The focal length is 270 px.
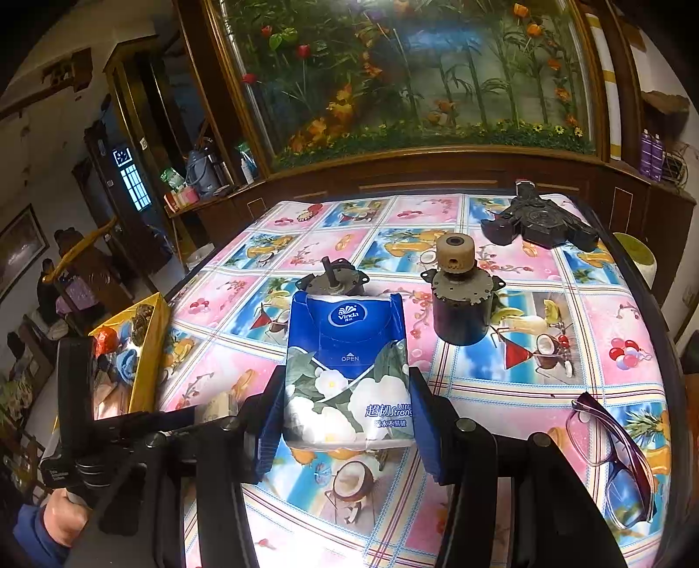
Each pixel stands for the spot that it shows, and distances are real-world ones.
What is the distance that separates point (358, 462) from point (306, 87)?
59.53 inches

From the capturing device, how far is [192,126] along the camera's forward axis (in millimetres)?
1655

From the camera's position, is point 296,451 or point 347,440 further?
point 296,451

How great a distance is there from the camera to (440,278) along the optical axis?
234mm

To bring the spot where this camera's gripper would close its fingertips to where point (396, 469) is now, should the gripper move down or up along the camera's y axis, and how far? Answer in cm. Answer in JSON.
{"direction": "down", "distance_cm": 8.8}

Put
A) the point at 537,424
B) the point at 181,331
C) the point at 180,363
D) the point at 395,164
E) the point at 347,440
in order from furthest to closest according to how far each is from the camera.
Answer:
the point at 395,164 > the point at 181,331 > the point at 180,363 > the point at 537,424 > the point at 347,440

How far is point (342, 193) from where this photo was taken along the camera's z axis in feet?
4.393

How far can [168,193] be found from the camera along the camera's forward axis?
1.695m

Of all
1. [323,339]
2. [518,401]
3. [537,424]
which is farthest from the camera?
[518,401]

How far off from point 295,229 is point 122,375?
448 millimetres

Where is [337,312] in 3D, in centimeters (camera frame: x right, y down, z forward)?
(-0.4, 0.5, 12.4)

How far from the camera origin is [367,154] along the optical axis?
1160 millimetres

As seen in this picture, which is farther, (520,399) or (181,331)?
(181,331)

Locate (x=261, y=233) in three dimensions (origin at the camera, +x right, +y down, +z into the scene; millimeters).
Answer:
(-194, -160, 589)

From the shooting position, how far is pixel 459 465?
0.061 m

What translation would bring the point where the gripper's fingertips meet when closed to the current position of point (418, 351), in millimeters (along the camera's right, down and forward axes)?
(69, 11, 118)

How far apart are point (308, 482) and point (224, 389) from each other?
0.151 m

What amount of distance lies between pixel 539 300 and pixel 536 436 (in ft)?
0.801

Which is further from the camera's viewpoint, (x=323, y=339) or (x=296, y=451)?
(x=296, y=451)

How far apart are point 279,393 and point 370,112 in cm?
135.4

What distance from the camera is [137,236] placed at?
276.4cm

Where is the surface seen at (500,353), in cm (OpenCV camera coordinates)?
(14.5, 4.8, 21.7)

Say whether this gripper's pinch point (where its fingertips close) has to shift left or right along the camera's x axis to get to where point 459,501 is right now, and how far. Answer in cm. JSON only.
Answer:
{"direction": "right", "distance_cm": 2.6}

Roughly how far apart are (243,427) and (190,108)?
2594 millimetres

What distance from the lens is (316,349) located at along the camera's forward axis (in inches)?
4.47

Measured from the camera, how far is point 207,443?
0.210 ft

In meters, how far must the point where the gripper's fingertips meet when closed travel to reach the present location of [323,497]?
0.118
